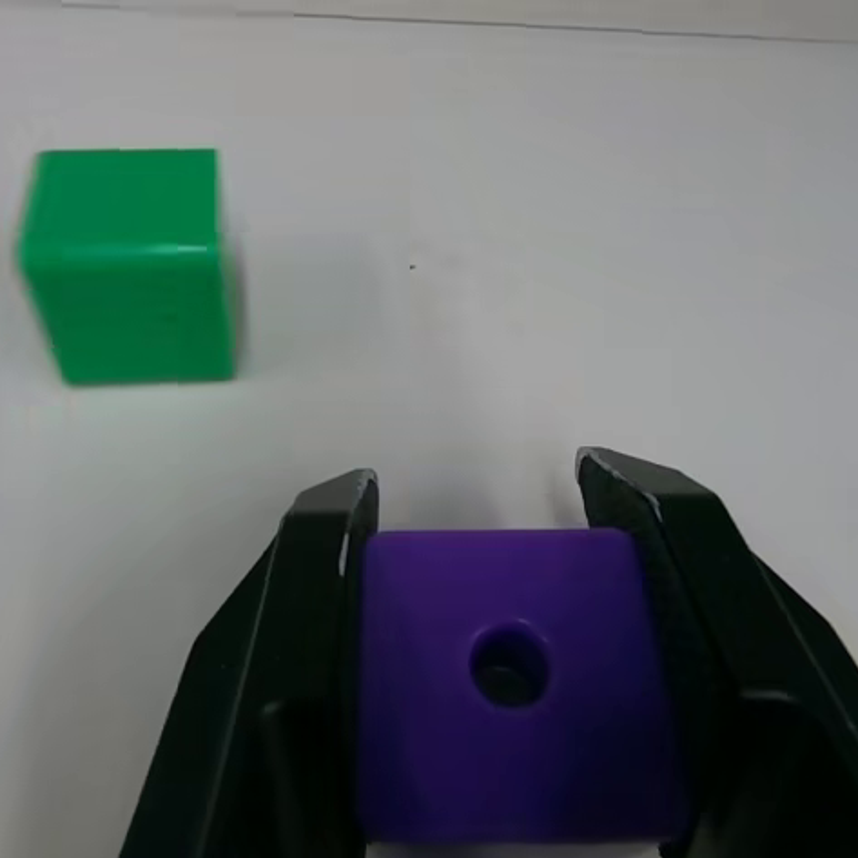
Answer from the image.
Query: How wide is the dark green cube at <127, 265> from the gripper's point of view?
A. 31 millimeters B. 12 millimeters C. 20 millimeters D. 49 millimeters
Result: A
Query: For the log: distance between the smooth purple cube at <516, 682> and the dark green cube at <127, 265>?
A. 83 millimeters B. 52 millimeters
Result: A
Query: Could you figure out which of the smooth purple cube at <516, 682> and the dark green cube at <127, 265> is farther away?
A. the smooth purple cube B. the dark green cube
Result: B
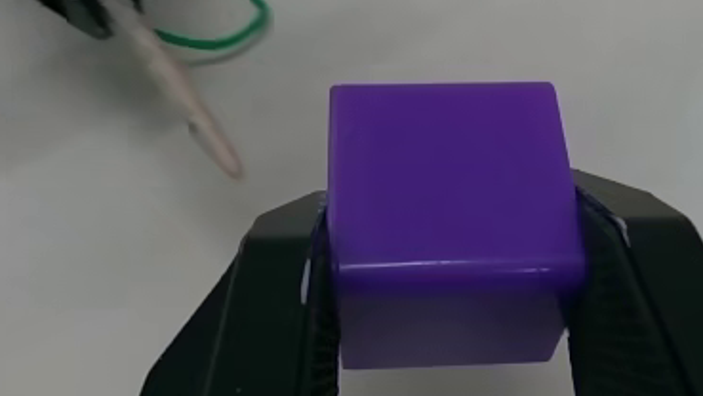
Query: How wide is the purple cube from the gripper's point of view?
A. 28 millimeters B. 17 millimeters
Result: A
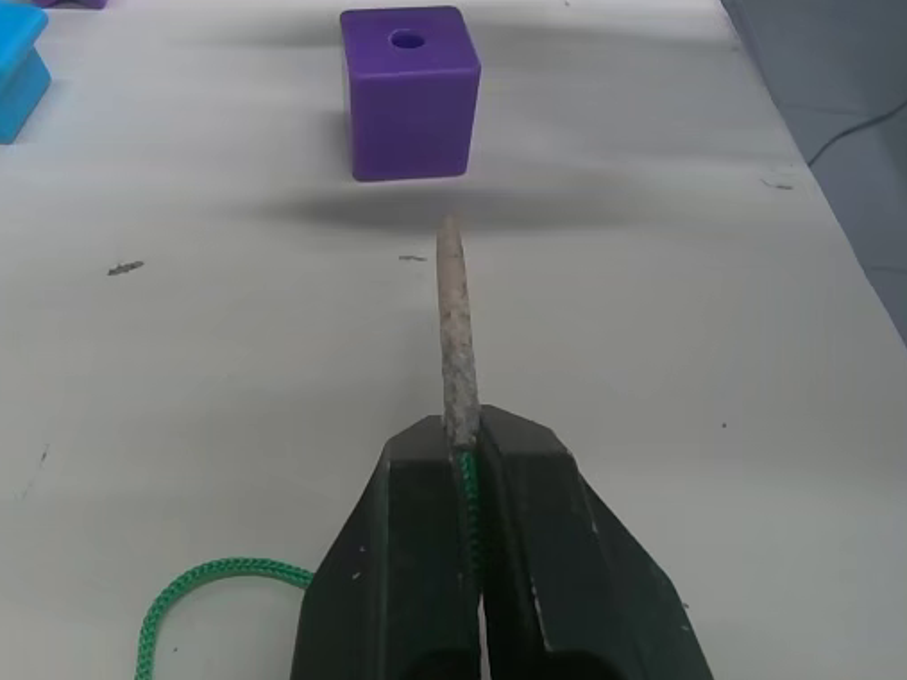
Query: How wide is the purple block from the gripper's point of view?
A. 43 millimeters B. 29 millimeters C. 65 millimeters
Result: B
